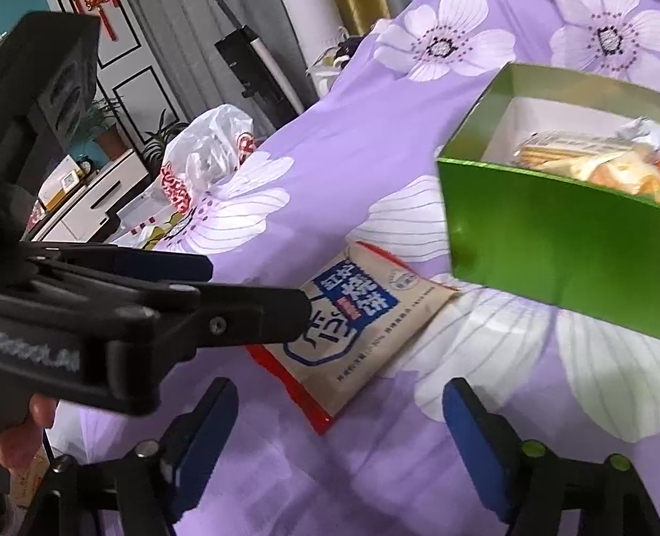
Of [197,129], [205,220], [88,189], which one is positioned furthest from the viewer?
[88,189]

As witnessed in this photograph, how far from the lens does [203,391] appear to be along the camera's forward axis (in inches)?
6.18

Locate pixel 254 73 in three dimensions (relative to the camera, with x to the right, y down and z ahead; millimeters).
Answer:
(-292, -750, 1079)

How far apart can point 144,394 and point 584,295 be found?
0.535ft

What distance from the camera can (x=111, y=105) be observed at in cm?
155.6

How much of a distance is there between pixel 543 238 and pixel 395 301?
2.89 inches

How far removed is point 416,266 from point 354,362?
73 mm

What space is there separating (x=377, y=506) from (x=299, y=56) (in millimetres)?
1453

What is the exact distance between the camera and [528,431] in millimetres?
98

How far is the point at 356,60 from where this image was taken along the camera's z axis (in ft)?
1.60

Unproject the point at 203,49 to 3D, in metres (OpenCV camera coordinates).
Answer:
(-0.703, -1.214, 1.416)

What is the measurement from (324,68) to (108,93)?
1889mm

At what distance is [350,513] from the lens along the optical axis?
0.10 metres

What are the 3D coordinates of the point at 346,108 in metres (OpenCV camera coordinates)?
(0.019, -0.208, 0.390)

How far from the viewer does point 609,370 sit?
0.325 feet

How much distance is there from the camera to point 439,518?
0.09 m

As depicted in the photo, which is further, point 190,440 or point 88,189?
point 88,189

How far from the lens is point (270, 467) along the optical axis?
11.7 centimetres

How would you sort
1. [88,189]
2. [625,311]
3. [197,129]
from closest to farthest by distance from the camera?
[625,311], [197,129], [88,189]

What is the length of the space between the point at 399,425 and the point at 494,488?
0.06 metres

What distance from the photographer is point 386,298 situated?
6.01 inches

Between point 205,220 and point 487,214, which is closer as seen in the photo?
point 487,214

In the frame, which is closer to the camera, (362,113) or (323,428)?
(323,428)
